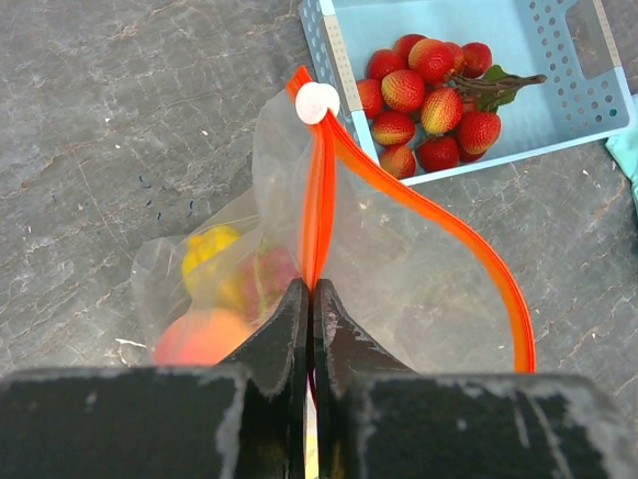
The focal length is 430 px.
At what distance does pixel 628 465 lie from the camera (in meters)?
0.030

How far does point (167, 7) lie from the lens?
0.379 m

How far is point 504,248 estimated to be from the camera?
451mm

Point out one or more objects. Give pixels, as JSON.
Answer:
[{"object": "red-orange zipper", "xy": [319, 207]}, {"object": "white slider", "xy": [315, 102]}]

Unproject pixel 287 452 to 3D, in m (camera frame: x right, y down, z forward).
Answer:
(-0.004, 0.028, 0.056)

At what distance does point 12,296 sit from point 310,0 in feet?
1.131

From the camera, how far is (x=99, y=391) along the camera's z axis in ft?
0.108

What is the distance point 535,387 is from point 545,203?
50.2 cm

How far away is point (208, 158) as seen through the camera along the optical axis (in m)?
0.374

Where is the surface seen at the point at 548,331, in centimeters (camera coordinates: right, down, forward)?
(24.5, 9.8, 45.5)

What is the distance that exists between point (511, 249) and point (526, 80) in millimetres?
172

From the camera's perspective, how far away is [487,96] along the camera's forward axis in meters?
0.381

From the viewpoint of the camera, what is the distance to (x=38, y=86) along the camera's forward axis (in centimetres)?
34.3

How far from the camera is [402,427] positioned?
3.1cm

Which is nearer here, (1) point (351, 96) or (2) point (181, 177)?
(1) point (351, 96)

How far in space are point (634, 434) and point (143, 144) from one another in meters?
0.589

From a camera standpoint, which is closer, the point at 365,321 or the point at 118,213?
the point at 118,213

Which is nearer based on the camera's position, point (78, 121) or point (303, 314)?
point (303, 314)
